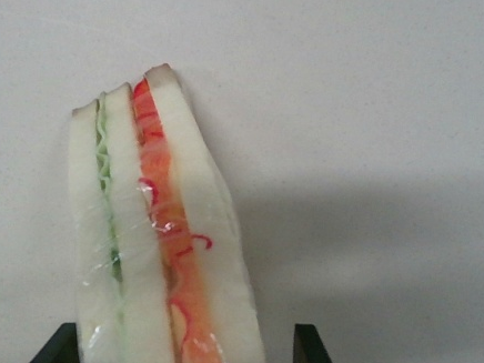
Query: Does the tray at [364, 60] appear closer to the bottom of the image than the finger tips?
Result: No.
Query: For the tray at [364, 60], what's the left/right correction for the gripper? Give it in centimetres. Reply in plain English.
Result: The horizontal offset in the image from the tool tip to the tray at [364, 60] is 7.2 cm to the right.
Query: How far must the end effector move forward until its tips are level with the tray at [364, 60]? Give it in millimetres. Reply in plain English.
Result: In the gripper's forward direction, the gap from the tips to the tray at [364, 60] measures 36 mm.
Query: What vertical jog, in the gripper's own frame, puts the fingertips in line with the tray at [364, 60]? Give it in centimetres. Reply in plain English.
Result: For the arm to point straight at the tray at [364, 60], its up/down shift in gripper coordinates is 10.7 cm up.
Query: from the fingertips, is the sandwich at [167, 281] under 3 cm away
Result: no
